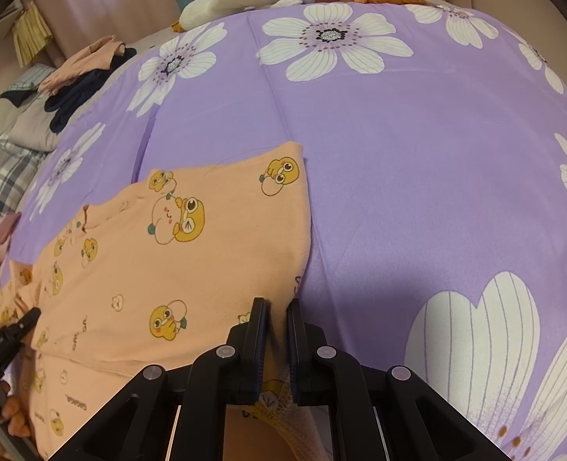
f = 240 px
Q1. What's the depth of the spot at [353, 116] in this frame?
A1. About 18.4cm from the camera.

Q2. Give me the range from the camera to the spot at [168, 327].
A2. I'd say 11.7cm.

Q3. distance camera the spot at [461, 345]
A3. 8.2cm from the camera.

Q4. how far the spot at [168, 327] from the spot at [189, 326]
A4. Roughly 1.5cm in a straight line.

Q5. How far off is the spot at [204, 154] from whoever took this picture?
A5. The camera is 19.9cm from the spot at [204, 154].

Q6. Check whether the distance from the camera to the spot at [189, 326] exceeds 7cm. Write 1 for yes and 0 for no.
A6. 1

